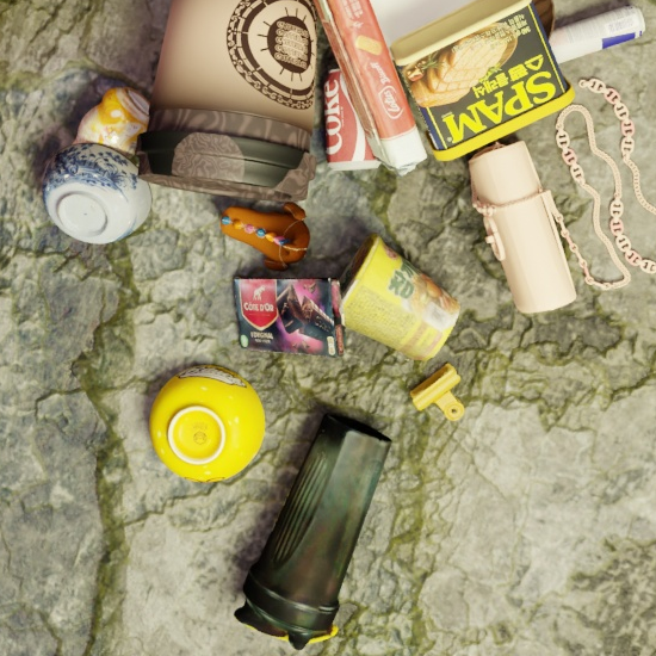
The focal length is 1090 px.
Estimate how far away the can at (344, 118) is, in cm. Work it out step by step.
Edges: (331, 69), (372, 169)
Actual size across the line of sight ≈ 10.6 cm
Size in the image = √((372 − 331)² + (169 − 69)²) = 108 px
Depth = focal length × actual size / size in the image = 1090 × 10.6 / 108 = 107.0 cm
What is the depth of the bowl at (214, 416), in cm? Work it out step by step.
Edges: (207, 364), (207, 482)
Actual size across the line of sight ≈ 11.8 cm
Size in the image = 482 − 364 = 118 px
Depth = focal length × actual size / size in the image = 1090 × 11.8 / 118 = 109.0 cm
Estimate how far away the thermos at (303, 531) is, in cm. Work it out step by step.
Edges: (351, 418), (277, 636)
Actual size across the line of sight ≈ 22.4 cm
Size in the image = √((351 − 277)² + (636 − 418)²) = 230 px
Depth = focal length × actual size / size in the image = 1090 × 22.4 / 230 = 106.2 cm
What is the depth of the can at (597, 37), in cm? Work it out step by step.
Edges: (551, 48), (643, 18)
Actual size across the line of sight ≈ 9.3 cm
Size in the image = √((643 − 551)² + (48 − 18)²) = 97 px
Depth = focal length × actual size / size in the image = 1090 × 9.3 / 97 = 104.5 cm
